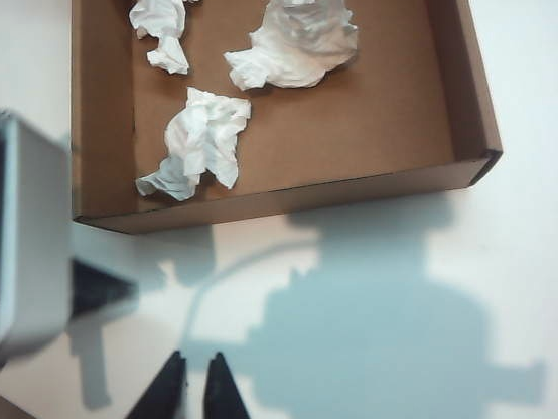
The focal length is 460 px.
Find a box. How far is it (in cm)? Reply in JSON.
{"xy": [395, 123], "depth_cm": 25.9}
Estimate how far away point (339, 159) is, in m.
0.265
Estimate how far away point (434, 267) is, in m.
0.240
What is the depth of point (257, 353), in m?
0.259
